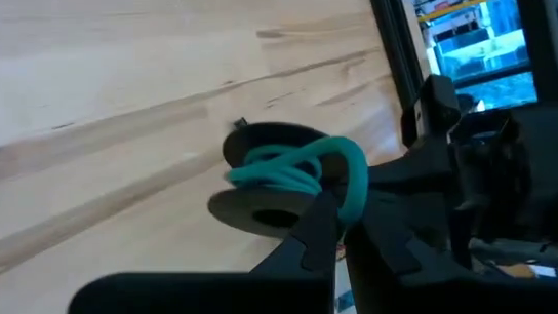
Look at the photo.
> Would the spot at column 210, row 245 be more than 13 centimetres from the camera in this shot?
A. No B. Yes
B.
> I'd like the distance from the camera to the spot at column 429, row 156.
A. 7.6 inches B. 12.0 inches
A.
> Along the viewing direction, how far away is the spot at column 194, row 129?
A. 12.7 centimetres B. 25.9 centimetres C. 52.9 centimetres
B.
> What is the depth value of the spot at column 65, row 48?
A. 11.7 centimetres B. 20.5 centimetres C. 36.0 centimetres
B.
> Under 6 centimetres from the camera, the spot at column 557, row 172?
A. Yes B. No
B.
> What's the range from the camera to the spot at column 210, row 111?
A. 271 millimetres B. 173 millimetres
A.
